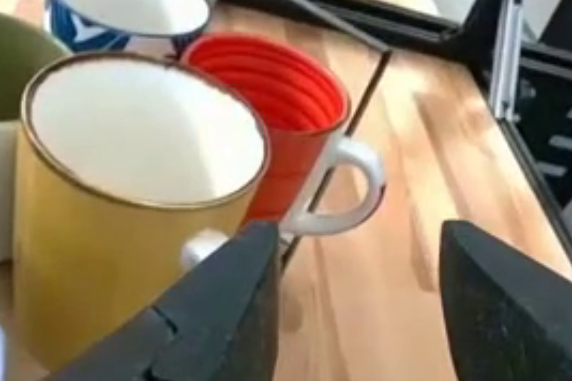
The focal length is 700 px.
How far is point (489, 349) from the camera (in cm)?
8.5
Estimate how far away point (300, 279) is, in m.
0.45
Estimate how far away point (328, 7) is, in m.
0.78
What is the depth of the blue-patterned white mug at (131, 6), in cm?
35.0
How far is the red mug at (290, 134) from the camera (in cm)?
37.3
